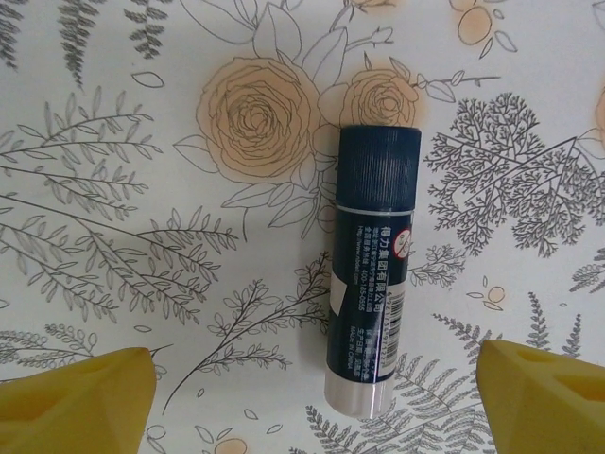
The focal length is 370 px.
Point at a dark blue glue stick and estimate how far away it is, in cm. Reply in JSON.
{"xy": [379, 156], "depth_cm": 10.7}
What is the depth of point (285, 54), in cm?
11.8
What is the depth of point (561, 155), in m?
0.14
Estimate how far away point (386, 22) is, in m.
0.12
